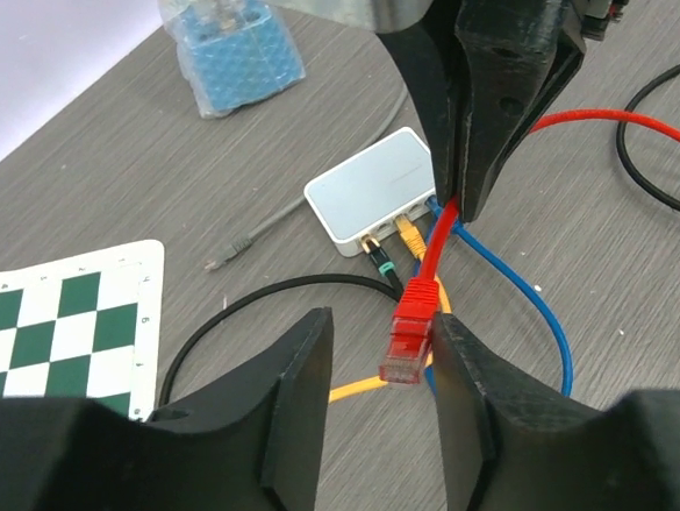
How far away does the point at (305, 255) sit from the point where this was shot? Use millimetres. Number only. 409
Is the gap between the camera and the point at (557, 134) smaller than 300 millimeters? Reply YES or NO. NO.
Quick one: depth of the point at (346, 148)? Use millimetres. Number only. 448
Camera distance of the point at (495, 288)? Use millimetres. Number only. 356
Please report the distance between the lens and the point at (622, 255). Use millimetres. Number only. 342
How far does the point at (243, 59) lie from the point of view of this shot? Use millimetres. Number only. 461
